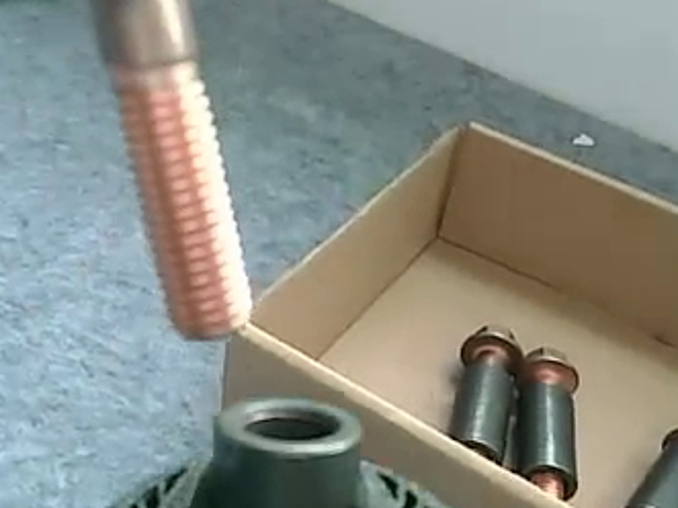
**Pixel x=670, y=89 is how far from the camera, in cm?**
45.1 centimetres

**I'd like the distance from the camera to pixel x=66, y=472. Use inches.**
10.2 inches

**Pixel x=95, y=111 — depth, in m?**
0.413 metres

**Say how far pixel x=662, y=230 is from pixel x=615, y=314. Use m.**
0.039 metres

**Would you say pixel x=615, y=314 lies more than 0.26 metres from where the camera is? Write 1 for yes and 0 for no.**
1

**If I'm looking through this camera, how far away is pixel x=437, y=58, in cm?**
50.5 centimetres

